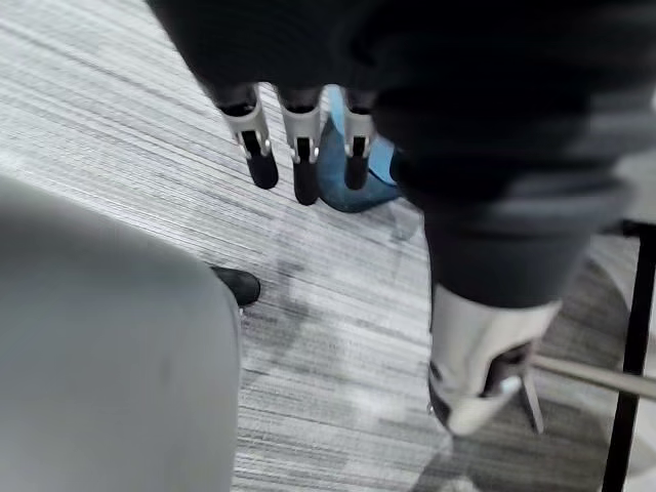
How much larger is the depth of the surface at 183,288 than that of the surface at 135,474? Don't use digits.
Answer:
Five centimetres.
What depth does the camera see the surface at 613,107 at? Don't use digits.
Answer:
Four centimetres.
What's the depth to the surface at 411,244? Don't use digits.
Answer:
Sixty-nine centimetres.
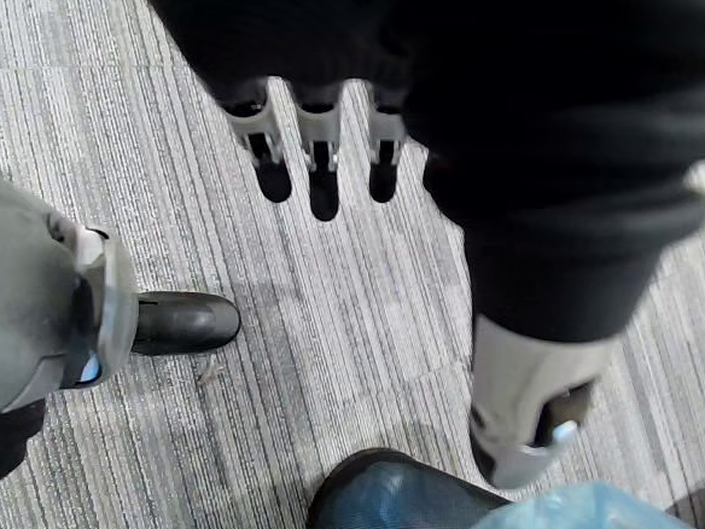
How much larger is the depth of the surface at 382,250 than that of the surface at 564,400? Don't use digits.
Answer:
Forty-six centimetres.
What depth does the camera see the surface at 374,152 at? Don't use digits.
Answer:
Seventeen centimetres.
What's the depth to the surface at 207,201? Don't use digits.
Answer:
Forty-six centimetres.
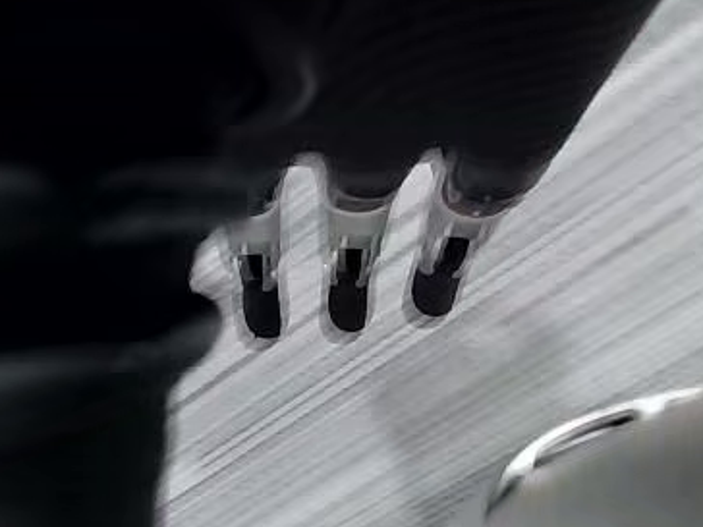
What depth does the camera see the surface at 406,425 at? Don't use digits.
Answer:
Fifty-nine centimetres.
What's the depth to the surface at 636,85? Don't use digits.
Answer:
Sixty-two centimetres.
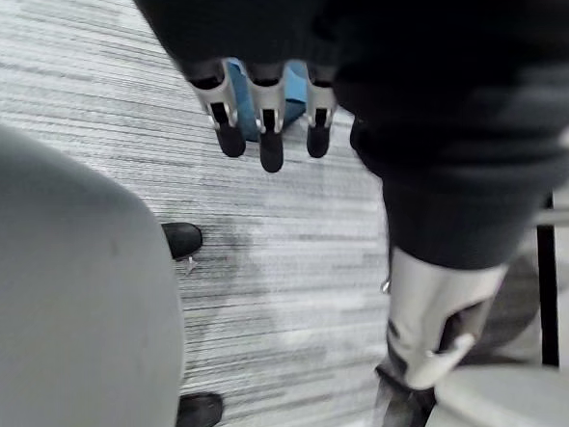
What depth does the camera see the surface at 465,303 at? Don't use digits.
Answer:
Six centimetres.
What's the depth to the surface at 237,254? Don't use digits.
Answer:
Fifty-nine centimetres.
